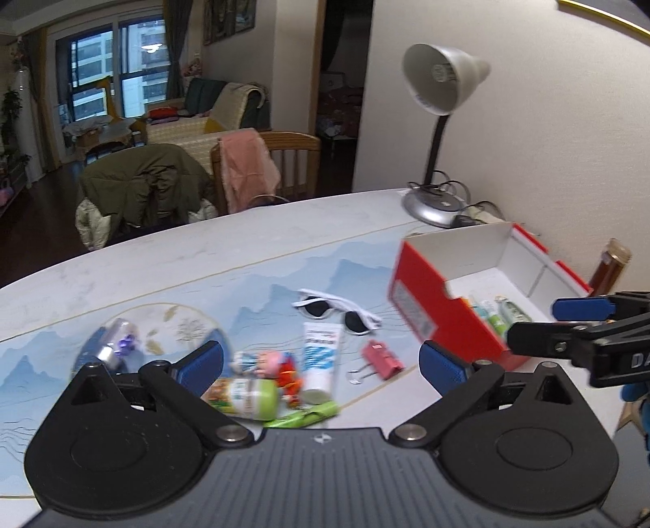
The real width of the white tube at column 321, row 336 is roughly 4 cm.
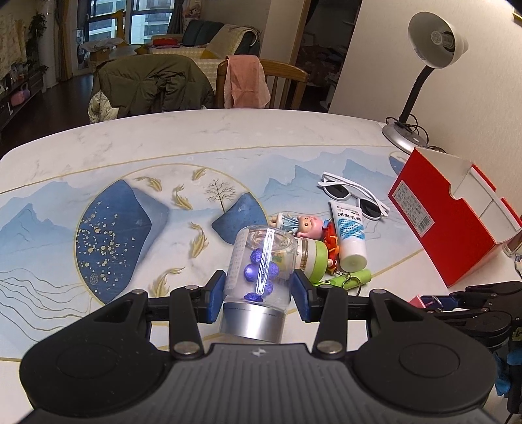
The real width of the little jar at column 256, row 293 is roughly 4 cm.
